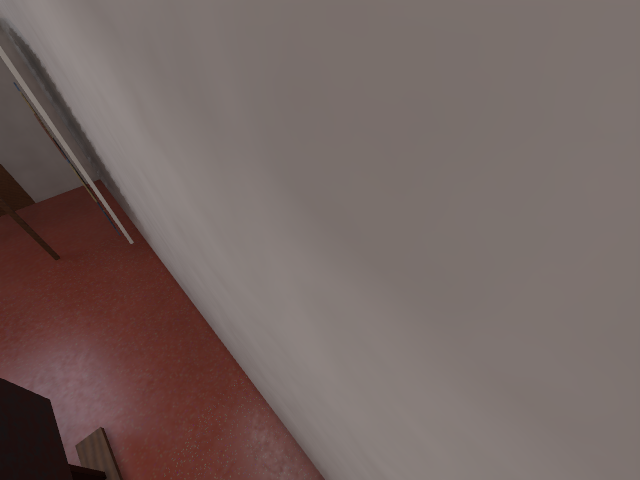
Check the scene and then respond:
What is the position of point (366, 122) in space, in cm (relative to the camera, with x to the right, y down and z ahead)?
(3.2, -8.2, 20.4)

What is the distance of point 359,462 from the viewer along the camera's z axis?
84.8 cm

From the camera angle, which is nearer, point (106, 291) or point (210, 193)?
point (210, 193)

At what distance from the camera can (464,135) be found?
160mm

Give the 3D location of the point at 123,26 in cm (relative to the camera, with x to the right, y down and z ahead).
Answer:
(-30.6, -33.2, 45.7)

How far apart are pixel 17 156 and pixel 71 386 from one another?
3.326m

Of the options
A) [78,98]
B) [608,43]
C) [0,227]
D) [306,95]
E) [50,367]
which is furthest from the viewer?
[0,227]

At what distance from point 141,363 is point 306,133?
3186 mm

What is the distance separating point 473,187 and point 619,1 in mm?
88

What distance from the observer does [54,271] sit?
3.445 m

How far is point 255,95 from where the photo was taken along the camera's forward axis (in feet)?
0.943

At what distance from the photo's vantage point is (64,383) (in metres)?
2.586

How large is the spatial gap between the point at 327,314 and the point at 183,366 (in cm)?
277.3

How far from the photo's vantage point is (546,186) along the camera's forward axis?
14.3cm

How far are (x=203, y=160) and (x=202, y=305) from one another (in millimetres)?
2023

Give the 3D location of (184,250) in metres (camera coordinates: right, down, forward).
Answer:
(-0.619, 0.048, 1.340)

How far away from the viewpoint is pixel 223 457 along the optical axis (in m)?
2.215

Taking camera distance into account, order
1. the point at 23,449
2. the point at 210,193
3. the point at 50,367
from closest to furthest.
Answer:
the point at 210,193 < the point at 23,449 < the point at 50,367

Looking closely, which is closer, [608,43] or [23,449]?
[608,43]

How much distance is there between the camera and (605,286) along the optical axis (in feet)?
0.481

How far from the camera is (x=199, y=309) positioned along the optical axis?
2.858 meters

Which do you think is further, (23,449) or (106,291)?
(106,291)

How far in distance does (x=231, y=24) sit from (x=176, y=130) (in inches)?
12.72
